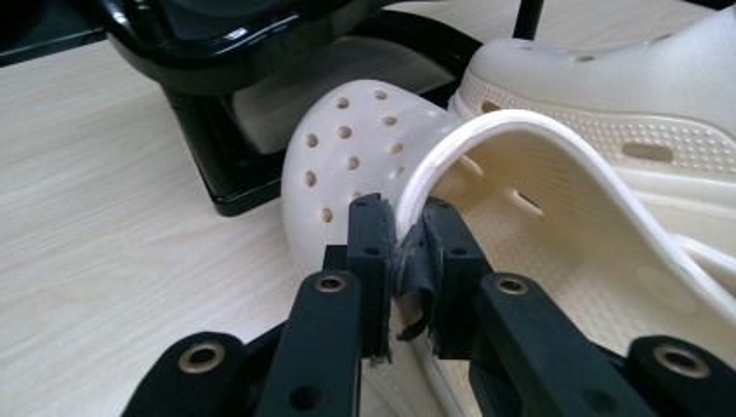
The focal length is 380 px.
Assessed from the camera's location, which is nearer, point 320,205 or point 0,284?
point 320,205

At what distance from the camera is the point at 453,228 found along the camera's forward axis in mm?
89

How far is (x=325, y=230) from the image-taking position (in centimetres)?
14.0

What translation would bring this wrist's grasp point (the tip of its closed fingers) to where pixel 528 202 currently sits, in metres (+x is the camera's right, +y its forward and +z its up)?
(0.056, 0.040, 0.010)

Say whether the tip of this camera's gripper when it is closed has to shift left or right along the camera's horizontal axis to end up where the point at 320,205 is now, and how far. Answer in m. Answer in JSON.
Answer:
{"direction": "left", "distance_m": 0.028}

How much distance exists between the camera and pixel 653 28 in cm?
37.5

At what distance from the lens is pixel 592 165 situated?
0.351 ft

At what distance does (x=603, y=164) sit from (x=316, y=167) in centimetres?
10.5

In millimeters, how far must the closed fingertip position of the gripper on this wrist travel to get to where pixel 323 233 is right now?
37

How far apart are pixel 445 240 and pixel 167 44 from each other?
15.4cm

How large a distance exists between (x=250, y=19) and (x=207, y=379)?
0.537 ft

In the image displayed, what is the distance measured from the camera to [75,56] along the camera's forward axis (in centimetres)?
40.9

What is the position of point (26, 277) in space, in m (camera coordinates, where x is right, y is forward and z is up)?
(-0.199, 0.218, -0.040)

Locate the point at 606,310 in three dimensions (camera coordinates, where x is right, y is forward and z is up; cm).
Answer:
(8.5, 13.4, -3.6)

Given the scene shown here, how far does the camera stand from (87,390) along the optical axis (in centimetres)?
17.5

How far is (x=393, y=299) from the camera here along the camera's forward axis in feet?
0.283

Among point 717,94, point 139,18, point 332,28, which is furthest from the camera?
point 332,28

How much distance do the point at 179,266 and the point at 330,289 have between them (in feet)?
0.594

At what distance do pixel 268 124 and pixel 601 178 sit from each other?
25.3 centimetres

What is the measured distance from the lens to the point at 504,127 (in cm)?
10.5

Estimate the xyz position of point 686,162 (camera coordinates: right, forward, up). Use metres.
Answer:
(0.101, 0.119, 0.015)

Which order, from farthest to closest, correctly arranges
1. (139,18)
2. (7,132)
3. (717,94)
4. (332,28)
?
(7,132), (332,28), (139,18), (717,94)

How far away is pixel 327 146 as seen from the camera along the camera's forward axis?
166mm

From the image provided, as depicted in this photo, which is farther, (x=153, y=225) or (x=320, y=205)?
(x=153, y=225)

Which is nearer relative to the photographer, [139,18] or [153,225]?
[139,18]

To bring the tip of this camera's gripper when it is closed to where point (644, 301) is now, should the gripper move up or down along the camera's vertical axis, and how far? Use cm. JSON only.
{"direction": "down", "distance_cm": 2.3}

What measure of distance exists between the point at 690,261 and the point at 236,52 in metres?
0.180
